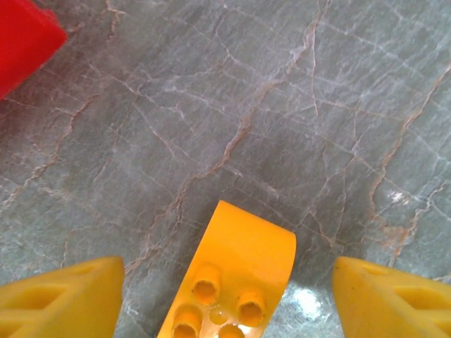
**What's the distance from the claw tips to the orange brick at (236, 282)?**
0.006 m

